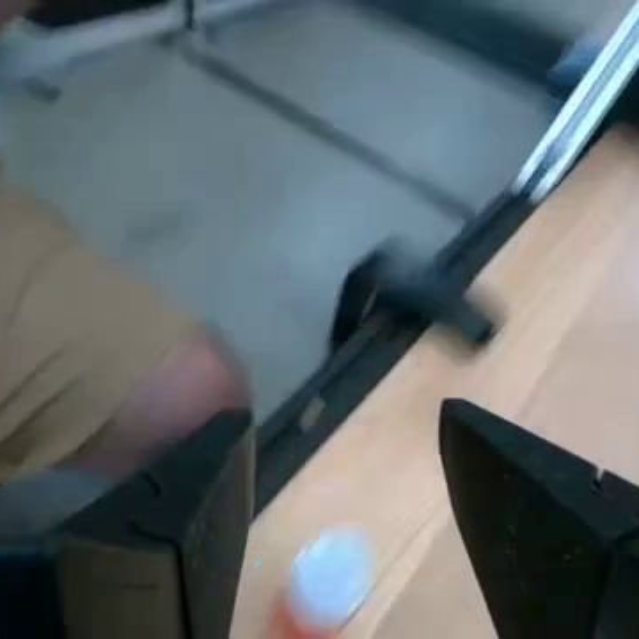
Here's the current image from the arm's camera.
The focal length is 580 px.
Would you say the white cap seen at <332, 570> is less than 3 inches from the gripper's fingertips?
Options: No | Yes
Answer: Yes
